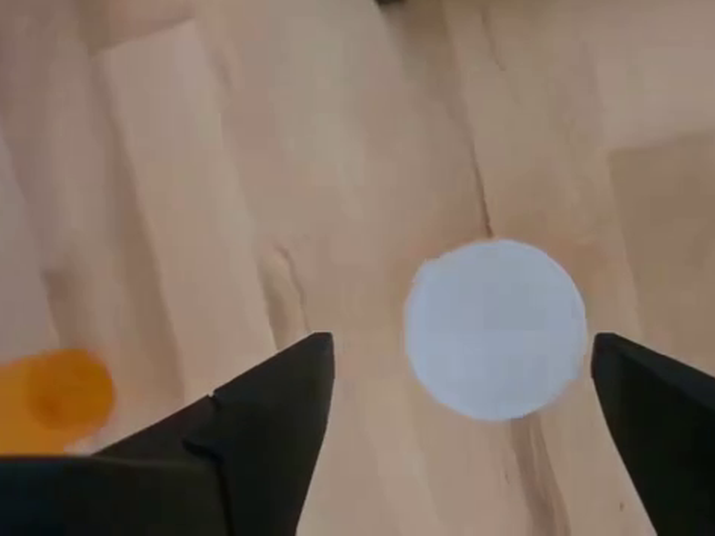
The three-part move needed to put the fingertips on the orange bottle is 6 inches left, 2 inches down and 2 inches forward.
